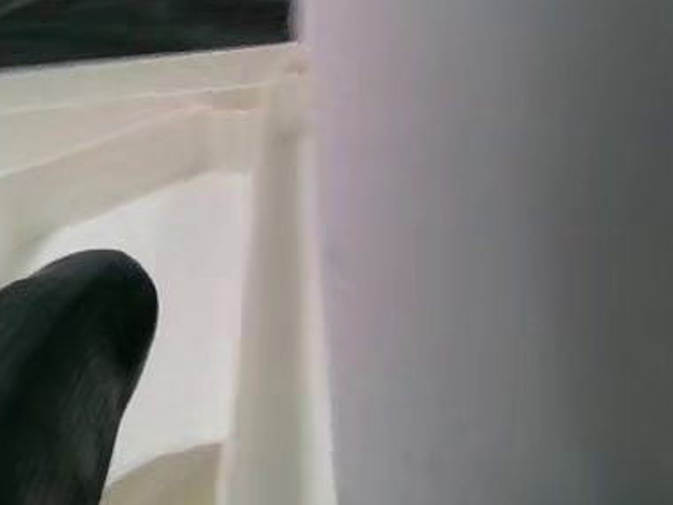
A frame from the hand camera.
Input: So how far away from us is the spot at x=659, y=157 in this picture?
A) 1.0 cm
B) 4.6 cm
C) 10.1 cm
D) 2.1 cm
Output: B
Input: So how far away from us is the spot at x=47, y=293 in this picture?
A) 4.0 cm
B) 2.1 cm
C) 7.9 cm
D) 1.1 cm
Output: C
Input: So how far away from us is the spot at x=97, y=389 in this picture?
A) 7.7 cm
B) 11.6 cm
Output: A
Input: So how far away from us is the spot at x=120, y=379 in this picture?
A) 4.9 cm
B) 8.4 cm
Output: B
